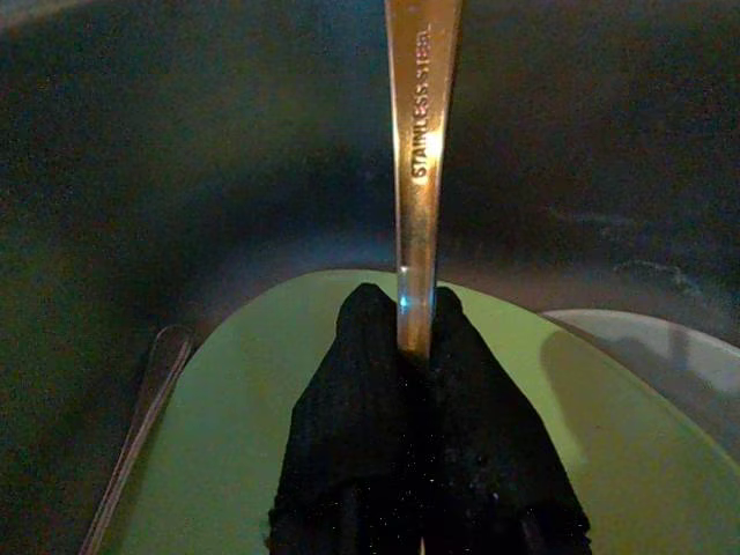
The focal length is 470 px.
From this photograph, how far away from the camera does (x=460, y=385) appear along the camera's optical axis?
2.65 inches

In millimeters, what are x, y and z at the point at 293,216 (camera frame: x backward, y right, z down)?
(-239, -36, -30)

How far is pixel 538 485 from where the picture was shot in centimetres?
5.6

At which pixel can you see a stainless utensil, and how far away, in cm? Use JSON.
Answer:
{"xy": [417, 139], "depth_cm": 7.6}

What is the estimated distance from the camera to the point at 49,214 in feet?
0.516

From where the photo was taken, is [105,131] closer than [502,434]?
No

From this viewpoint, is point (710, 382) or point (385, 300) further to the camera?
point (710, 382)

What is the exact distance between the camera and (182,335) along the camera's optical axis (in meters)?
0.217

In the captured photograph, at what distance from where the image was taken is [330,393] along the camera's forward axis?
0.066 m

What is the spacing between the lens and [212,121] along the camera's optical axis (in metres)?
0.199

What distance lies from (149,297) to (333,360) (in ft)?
0.526

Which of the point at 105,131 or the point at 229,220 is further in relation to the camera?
the point at 229,220

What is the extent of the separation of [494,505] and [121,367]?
0.594 feet

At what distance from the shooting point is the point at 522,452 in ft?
0.192

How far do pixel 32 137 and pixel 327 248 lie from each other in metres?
0.138

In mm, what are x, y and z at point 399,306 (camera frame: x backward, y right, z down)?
(-77, 6, 5)

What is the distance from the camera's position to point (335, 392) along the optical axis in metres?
0.066
